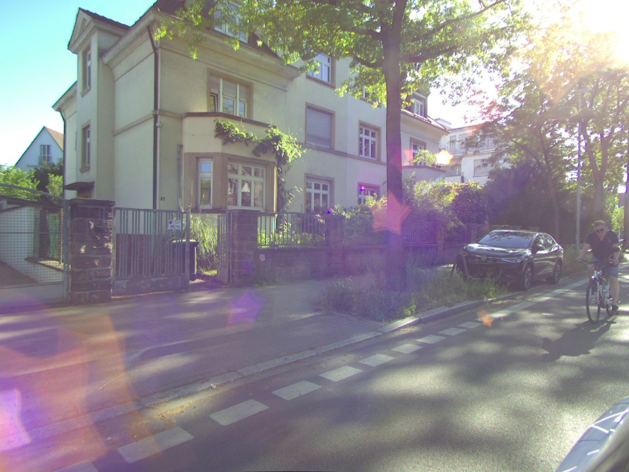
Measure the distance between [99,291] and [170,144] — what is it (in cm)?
741

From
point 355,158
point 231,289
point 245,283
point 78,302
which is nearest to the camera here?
point 78,302

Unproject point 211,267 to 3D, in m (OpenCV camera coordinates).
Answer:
(-3.10, 0.91, 11.54)

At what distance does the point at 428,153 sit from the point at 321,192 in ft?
28.2

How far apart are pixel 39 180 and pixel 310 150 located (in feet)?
85.3

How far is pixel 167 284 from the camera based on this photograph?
8.04 metres

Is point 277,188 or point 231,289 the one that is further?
point 277,188

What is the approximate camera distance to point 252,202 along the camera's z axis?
14.4 meters

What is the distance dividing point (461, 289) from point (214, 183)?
8.31m

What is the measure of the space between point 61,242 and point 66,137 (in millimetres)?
16359

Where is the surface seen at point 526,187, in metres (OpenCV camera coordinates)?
(14.47, -3.25, 27.72)

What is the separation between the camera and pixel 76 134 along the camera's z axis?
56.3 feet

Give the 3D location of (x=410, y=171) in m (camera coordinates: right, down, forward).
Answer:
(5.64, -3.68, 23.43)

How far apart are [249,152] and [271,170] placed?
3.92 ft

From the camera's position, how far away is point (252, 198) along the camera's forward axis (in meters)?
14.3

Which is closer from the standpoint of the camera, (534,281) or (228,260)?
(228,260)

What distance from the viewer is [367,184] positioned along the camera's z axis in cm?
2137

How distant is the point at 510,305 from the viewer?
868cm

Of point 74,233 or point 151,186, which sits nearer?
point 74,233

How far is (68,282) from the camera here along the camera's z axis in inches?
262

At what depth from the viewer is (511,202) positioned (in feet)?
89.2

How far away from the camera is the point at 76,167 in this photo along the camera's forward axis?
17116 millimetres

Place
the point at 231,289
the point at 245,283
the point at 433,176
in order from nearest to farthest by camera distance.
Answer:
the point at 231,289, the point at 245,283, the point at 433,176
